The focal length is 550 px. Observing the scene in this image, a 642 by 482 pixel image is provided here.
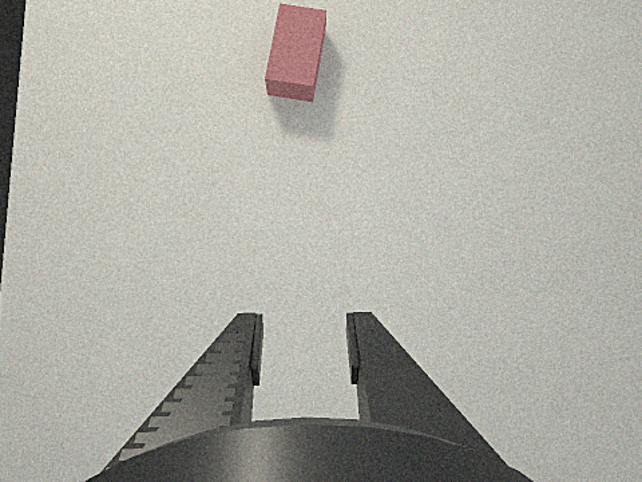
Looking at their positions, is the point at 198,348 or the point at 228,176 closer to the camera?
the point at 198,348

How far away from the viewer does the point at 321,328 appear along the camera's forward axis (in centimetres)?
30.9

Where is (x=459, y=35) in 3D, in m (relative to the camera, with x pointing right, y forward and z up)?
(0.087, 0.348, 0.129)

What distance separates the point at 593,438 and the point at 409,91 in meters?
0.223

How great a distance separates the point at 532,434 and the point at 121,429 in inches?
8.76

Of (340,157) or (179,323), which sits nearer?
(179,323)

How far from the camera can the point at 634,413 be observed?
0.995 feet

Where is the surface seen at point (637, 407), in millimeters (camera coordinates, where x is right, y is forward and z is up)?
(173, 304, -91)

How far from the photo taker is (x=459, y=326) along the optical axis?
1.021 feet

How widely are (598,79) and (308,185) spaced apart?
19.2cm

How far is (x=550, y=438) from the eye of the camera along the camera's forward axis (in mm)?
300

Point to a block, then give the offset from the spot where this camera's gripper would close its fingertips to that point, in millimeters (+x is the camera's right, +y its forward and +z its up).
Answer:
[296, 52], offset (-10, 185, 129)

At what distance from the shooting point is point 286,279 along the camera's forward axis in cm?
31.5

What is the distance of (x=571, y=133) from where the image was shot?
1.103ft

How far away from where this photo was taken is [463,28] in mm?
349

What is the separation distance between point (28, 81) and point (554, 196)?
1.066 feet

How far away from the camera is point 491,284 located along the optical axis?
31.6 cm
